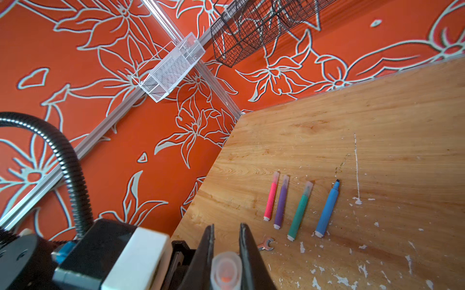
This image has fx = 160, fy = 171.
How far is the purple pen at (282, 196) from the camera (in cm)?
39.0
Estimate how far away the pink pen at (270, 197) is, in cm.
43.2
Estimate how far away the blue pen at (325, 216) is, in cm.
32.0
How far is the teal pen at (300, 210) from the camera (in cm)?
35.1
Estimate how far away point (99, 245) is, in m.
0.087
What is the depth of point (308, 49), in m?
0.537
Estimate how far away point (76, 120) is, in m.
0.522
